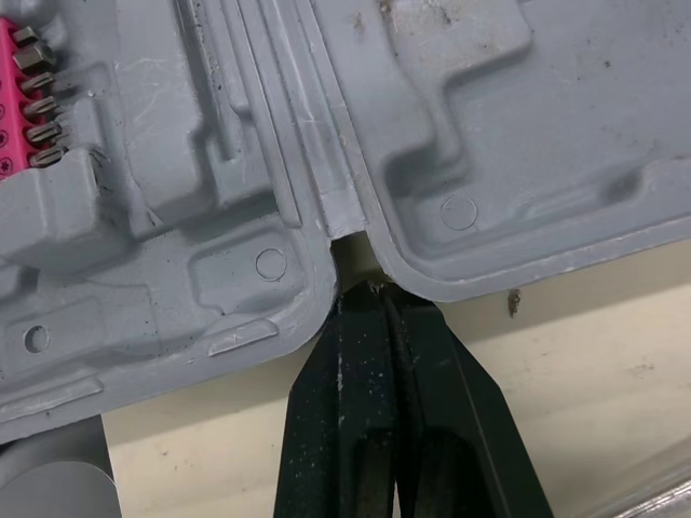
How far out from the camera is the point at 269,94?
9.1 centimetres

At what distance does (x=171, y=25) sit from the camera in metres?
0.101

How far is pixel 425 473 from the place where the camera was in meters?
0.061

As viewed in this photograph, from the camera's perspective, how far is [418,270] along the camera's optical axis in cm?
7.8

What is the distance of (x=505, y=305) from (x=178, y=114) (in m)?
0.088

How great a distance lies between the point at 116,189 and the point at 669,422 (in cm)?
14.0

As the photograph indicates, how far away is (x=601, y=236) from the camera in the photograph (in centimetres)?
7.5

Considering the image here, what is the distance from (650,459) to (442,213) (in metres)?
0.070

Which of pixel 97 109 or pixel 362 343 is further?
pixel 97 109

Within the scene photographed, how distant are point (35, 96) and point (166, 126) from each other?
5.0cm

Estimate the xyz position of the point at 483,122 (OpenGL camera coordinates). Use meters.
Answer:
(0.032, 0.033, -0.097)

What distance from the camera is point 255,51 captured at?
93 millimetres

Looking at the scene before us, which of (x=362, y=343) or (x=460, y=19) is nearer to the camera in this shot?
(x=362, y=343)

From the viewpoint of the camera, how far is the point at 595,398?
0.094 m

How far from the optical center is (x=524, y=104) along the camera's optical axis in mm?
96

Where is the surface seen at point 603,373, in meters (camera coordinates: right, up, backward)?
(0.058, -0.025, -0.094)

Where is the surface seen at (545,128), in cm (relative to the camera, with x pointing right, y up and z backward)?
(4.6, 3.1, -9.5)

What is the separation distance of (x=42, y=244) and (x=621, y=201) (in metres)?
0.126

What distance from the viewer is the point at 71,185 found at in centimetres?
10.0
